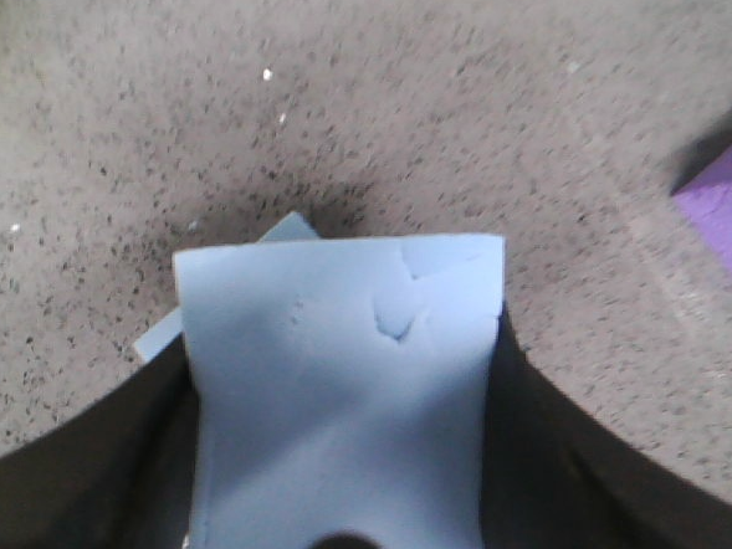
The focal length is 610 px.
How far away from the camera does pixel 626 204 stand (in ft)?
0.822

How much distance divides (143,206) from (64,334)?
53 millimetres

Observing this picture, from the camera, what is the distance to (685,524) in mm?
67

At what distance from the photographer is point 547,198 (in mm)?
246

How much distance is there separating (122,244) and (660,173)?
215 millimetres

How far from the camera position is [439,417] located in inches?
4.20

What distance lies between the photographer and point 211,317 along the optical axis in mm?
100

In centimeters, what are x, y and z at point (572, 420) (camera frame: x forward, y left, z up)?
(8.7, -2.9, -2.0)

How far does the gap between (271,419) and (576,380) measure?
0.565 feet

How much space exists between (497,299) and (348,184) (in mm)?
137

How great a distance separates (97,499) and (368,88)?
19.7 cm

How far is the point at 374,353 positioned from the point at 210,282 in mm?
30

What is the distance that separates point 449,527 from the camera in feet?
0.358

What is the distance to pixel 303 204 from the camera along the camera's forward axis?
0.761 ft

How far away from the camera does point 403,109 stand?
0.786 ft

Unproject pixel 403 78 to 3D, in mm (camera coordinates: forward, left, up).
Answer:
(240, -15, 78)

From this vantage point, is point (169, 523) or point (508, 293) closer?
point (169, 523)

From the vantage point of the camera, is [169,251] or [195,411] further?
[169,251]

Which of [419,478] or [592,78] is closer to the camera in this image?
[419,478]

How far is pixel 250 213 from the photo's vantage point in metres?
0.229

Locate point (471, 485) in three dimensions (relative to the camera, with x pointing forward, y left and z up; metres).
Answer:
(0.109, -0.018, -0.037)

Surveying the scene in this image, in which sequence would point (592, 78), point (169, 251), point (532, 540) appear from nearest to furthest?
1. point (532, 540)
2. point (169, 251)
3. point (592, 78)

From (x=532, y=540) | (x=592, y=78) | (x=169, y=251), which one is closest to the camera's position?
(x=532, y=540)
